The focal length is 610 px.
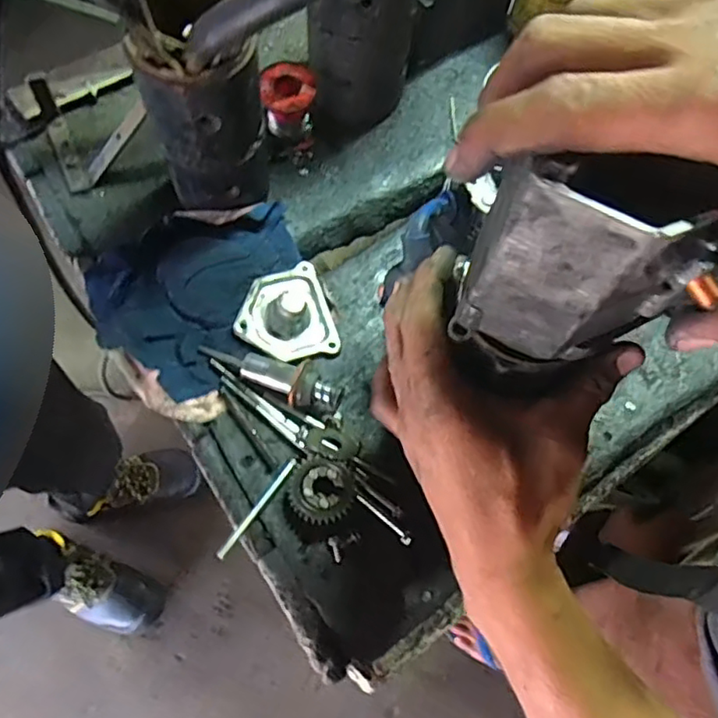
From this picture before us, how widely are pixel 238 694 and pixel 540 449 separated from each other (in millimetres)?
1070

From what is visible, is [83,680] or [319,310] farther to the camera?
[83,680]

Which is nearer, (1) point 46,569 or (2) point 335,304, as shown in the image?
(2) point 335,304

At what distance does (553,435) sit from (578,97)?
15.8 cm

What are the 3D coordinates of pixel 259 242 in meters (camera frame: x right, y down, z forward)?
(-0.083, -0.097, 0.513)

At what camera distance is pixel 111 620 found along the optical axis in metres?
1.136

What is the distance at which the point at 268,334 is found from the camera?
1.584 feet

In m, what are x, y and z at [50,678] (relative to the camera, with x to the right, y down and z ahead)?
(-0.556, 0.575, 1.135)

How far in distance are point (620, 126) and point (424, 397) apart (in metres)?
0.151

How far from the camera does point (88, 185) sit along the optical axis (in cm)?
52.4

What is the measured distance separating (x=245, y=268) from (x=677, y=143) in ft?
1.229

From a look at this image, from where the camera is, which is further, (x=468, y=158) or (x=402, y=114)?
(x=402, y=114)

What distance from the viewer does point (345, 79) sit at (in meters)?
0.519

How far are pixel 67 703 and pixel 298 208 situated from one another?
106.9 centimetres

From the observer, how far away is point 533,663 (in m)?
0.273

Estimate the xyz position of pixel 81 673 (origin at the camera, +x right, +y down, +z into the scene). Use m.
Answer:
(-0.505, 0.572, 1.145)

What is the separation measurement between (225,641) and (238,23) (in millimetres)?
1159

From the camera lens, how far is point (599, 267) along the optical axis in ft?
0.689

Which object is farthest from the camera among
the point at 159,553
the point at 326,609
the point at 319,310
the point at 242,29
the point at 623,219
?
the point at 159,553

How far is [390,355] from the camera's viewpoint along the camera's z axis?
1.141ft

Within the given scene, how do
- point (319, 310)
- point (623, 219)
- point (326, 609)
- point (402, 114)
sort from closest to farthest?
point (623, 219) < point (326, 609) < point (319, 310) < point (402, 114)

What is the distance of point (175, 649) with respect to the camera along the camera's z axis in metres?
1.166

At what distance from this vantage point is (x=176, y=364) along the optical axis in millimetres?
468
